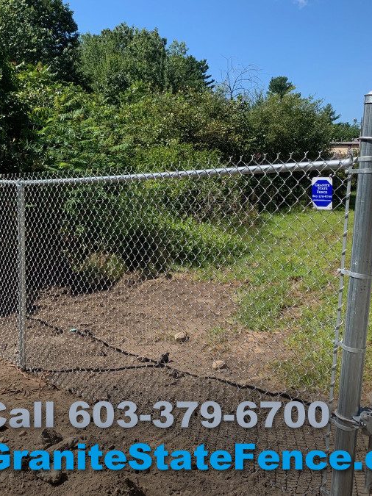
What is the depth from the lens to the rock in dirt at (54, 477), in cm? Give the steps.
Edges: (37, 475), (67, 477)
True span across the line of sight ~ 17.1 cm
Span in the image = sqrt((67 - 37)**2 + (477 - 475)**2) = 30 px
Focal length ~ 490 px
Depth = focal length * true span / span in the image = 490 * 17.1 / 30 = 279.3 cm
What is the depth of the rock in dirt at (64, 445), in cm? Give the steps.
Edges: (48, 451), (77, 437)
True span across the line of sight ~ 20.1 cm
Span in the image = sqrt((77 - 48)**2 + (451 - 437)**2) = 32 px
Depth = focal length * true span / span in the image = 490 * 20.1 / 32 = 307.8 cm
